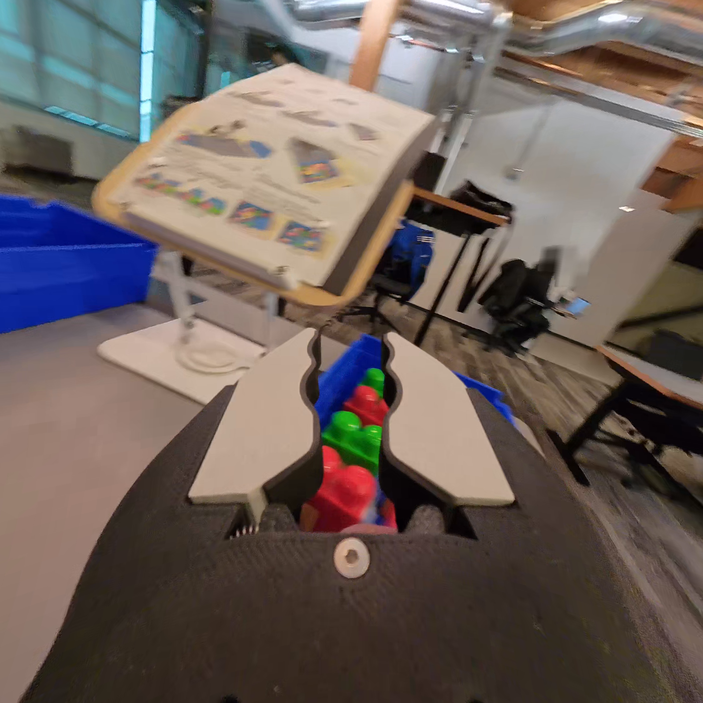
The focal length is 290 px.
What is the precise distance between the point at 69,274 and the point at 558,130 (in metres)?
4.89

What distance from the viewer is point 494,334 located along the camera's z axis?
13.339 feet

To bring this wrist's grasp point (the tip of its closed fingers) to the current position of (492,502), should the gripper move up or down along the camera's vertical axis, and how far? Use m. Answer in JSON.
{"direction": "down", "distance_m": 0.040}

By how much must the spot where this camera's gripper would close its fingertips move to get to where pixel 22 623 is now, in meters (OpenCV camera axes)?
(-0.182, 0.158, 0.018)

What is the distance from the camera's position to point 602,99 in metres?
3.08

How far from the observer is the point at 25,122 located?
374.4 centimetres

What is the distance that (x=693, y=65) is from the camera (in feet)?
7.89

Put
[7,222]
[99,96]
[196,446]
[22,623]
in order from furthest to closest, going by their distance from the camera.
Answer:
[99,96]
[7,222]
[22,623]
[196,446]

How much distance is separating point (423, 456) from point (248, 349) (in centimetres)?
45.0

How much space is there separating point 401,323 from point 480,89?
8.226 ft

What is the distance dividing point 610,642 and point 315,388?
85 millimetres

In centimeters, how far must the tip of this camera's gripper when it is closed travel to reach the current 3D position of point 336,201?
27.6

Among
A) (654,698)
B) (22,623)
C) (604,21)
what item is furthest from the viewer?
(604,21)

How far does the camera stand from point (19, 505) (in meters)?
0.21

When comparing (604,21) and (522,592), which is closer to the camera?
(522,592)

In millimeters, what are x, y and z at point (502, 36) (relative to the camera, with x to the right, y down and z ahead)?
(1155, -2407, 2251)

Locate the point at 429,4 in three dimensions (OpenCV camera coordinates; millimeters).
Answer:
(571, -2547, 2164)

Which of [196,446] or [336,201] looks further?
[336,201]

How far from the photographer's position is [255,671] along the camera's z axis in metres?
0.04

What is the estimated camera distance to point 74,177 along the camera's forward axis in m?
4.33

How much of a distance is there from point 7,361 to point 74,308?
4.81 inches

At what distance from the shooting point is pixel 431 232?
9.697 ft

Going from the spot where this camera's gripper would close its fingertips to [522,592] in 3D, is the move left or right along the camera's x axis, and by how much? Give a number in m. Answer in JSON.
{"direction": "right", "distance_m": 0.026}

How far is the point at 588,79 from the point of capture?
2835 millimetres

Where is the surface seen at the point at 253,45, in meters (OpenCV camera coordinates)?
(-1.330, -4.134, 3.990)

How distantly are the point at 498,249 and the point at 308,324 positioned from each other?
9.355 ft
